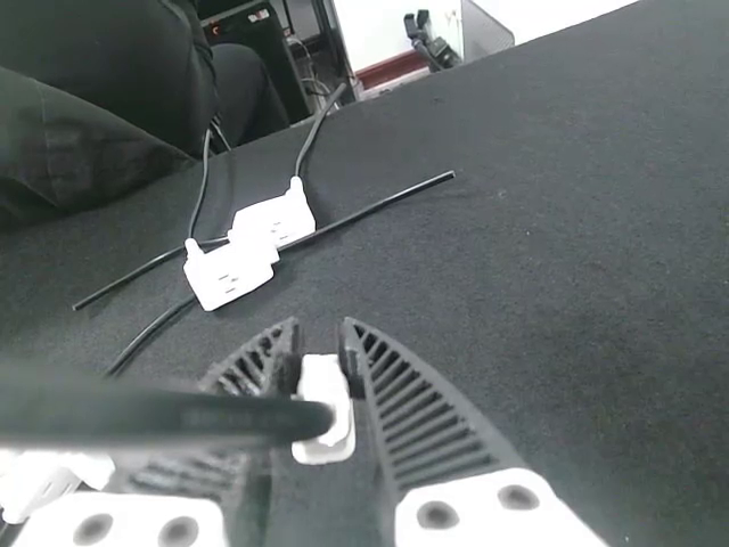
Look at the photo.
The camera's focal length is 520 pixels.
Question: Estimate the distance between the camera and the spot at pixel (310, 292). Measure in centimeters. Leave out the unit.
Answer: 31.5

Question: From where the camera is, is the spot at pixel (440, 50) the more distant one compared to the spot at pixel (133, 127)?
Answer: Yes.

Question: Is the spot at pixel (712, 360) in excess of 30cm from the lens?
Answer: No.

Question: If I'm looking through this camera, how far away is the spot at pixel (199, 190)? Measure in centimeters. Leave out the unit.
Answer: 41.4

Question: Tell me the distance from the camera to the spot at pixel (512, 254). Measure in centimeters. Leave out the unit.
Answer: 28.8

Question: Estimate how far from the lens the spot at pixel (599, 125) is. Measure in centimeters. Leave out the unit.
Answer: 33.1

